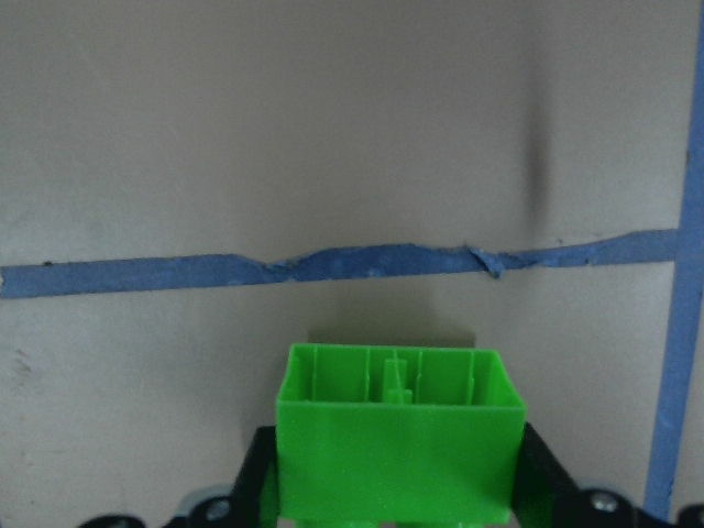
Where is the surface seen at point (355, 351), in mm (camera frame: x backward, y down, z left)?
(-151, 26, 0)

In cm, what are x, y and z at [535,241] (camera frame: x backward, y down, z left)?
(-15.5, -0.7, -5.5)

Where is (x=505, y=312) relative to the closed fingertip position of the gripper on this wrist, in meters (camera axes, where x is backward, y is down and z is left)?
(-0.001, -0.042, -0.036)

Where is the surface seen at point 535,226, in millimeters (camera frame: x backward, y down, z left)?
(-154, -11, -54)

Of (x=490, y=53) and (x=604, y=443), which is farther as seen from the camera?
(x=604, y=443)

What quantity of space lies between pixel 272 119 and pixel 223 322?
2.53 inches

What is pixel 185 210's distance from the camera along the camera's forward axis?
151 millimetres

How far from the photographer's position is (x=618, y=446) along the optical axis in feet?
0.576

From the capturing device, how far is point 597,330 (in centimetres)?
16.3

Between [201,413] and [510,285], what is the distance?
0.109 metres

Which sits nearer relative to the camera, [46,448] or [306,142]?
[306,142]

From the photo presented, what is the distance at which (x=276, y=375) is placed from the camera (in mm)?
167

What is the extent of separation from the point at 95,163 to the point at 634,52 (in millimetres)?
154

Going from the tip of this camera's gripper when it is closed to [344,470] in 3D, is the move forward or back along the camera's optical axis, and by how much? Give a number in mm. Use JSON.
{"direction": "back", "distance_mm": 28}

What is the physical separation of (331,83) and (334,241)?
45 millimetres

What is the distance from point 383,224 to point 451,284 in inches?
1.12

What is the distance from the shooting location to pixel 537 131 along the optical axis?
14.6cm

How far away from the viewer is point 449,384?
153 millimetres

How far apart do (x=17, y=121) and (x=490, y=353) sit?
15.1 cm

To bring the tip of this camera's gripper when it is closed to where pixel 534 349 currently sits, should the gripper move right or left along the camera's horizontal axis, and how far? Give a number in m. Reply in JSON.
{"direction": "right", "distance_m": 0.046}

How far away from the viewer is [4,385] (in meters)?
0.167

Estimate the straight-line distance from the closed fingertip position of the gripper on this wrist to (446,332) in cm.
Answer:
4.0

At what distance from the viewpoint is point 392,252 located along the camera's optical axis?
15.5 cm

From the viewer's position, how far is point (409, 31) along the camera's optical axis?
138 millimetres

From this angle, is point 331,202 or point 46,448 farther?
point 46,448
